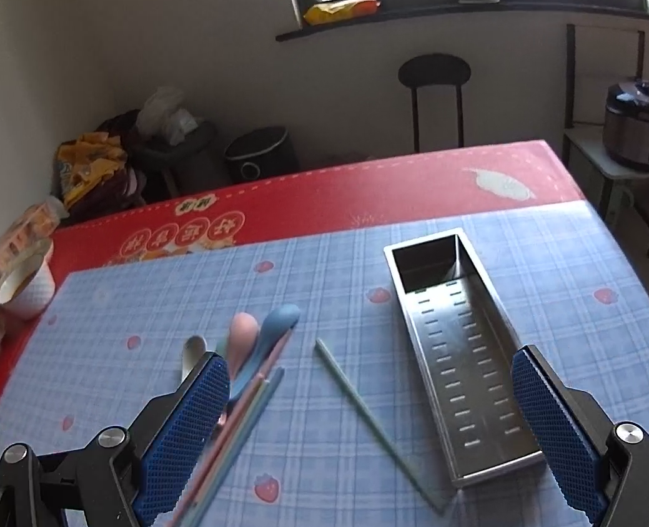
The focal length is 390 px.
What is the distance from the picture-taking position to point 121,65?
49.06 inches

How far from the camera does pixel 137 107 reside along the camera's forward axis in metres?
1.358

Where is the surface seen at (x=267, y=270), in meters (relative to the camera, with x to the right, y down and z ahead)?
(-0.080, 0.010, 0.535)

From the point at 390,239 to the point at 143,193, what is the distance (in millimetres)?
1012

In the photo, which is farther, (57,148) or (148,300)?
(57,148)

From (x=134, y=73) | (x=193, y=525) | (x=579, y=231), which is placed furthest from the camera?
(x=134, y=73)

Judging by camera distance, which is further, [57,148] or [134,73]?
[134,73]

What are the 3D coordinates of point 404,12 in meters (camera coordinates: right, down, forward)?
(0.239, -0.817, 1.043)

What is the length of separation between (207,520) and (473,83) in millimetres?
1396

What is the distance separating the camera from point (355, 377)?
37.4 centimetres

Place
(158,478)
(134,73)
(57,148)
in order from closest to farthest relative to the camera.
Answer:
(158,478) < (57,148) < (134,73)

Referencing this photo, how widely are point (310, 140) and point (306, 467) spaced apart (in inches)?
49.61

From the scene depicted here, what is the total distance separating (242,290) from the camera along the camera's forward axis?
20.32 inches

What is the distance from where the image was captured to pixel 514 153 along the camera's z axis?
60.1 cm

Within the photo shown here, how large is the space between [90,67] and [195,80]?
1.558ft

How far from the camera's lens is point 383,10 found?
111.7 centimetres

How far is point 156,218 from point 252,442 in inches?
22.47

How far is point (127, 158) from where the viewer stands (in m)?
1.158

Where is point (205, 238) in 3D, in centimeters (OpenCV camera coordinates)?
(-20.6, -4.3, 64.6)

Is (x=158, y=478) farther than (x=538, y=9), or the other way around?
(x=538, y=9)

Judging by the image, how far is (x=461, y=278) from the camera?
1.411ft

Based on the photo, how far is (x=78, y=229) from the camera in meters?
0.860

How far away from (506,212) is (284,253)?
0.321m
